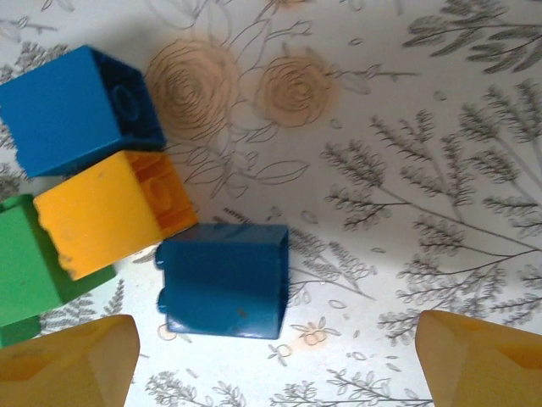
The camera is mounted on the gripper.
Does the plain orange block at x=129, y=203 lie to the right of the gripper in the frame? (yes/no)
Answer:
No.
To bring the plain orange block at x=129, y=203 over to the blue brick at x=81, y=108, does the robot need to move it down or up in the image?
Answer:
Up.
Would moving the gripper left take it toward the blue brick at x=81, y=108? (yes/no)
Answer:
Yes.
